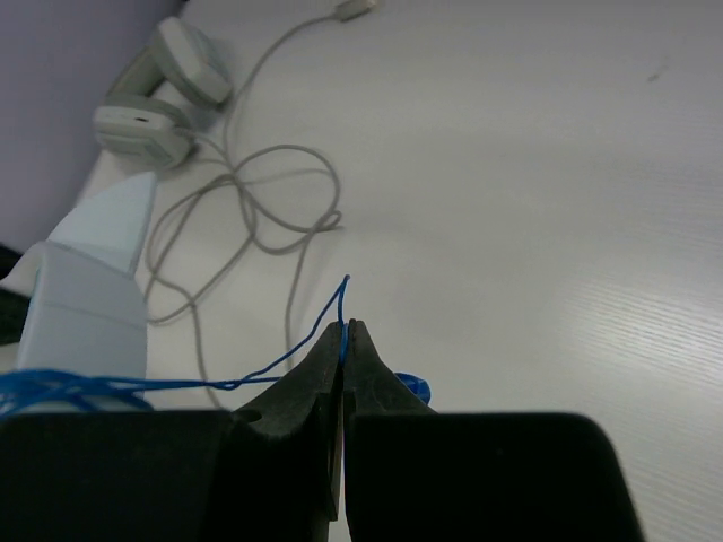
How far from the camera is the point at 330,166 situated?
1.435ft

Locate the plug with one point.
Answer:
[417, 390]

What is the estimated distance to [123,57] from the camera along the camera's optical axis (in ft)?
2.25

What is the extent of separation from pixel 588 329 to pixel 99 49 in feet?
2.46

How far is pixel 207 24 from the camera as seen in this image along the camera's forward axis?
2.094 ft

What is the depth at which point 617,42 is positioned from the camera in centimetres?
37.0

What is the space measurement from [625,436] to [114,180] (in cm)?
63.9

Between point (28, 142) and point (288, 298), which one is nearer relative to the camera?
point (288, 298)

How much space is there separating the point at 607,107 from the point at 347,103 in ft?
0.81

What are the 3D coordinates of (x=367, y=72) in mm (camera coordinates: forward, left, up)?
(476, -4, 216)

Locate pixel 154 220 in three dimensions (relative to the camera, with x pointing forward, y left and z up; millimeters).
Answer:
(538, 254, 65)

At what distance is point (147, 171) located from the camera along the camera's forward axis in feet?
1.88

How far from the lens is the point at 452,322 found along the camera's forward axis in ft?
1.14

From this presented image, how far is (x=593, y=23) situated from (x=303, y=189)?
0.30m

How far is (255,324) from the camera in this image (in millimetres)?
425

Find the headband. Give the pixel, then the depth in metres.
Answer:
(138, 75), 0.608 metres

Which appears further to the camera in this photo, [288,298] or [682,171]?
[288,298]

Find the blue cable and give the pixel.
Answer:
(304, 341)

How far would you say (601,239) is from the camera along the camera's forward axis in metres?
0.32

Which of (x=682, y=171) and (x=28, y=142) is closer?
(x=682, y=171)
